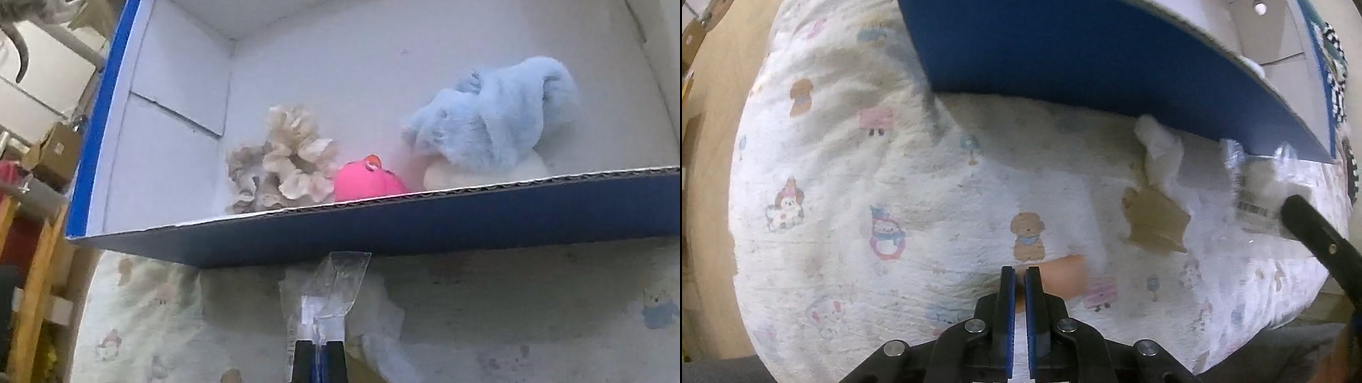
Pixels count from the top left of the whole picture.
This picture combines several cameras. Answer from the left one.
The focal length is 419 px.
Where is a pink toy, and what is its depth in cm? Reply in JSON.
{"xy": [369, 184], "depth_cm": 20.8}
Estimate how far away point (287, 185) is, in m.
0.259
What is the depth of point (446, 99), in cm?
18.2
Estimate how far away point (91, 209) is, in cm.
23.4
